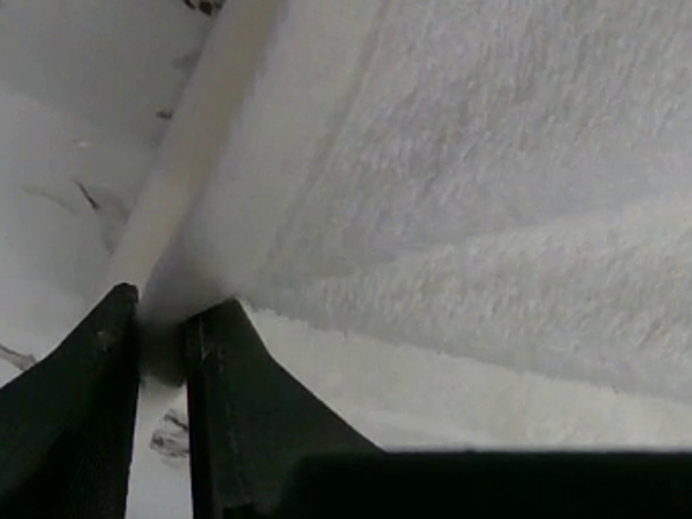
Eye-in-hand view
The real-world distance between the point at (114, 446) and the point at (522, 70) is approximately 10.2 centimeters.
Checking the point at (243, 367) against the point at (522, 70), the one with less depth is the point at (243, 367).
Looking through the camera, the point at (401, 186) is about 17.8 centimeters away.
